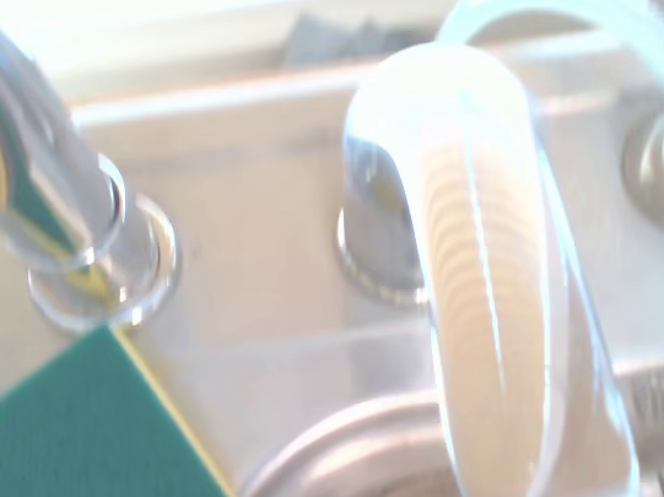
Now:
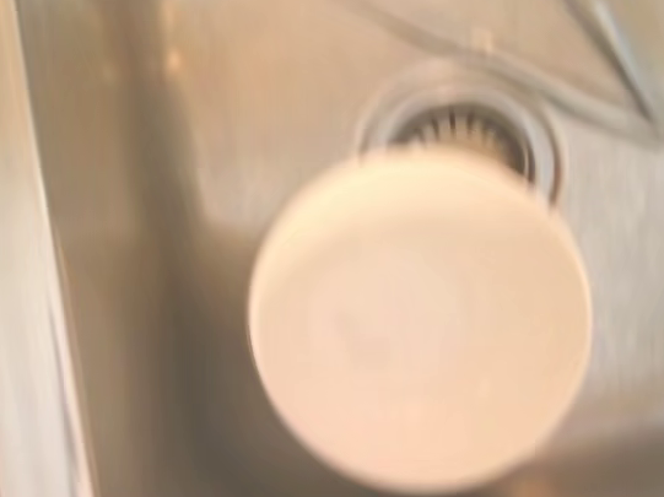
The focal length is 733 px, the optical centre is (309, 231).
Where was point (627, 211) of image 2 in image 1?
out of view
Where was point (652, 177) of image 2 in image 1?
out of view
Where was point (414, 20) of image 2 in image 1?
out of view
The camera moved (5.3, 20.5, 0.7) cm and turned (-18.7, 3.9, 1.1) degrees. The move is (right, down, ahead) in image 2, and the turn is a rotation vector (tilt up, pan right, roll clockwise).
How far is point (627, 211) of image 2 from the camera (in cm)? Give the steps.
Same point in image 1: out of view, so can't triangulate
Estimated depth ≈ 43.0 cm
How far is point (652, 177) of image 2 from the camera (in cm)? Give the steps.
Same point in image 1: out of view, so can't triangulate
Estimated depth ≈ 43.1 cm
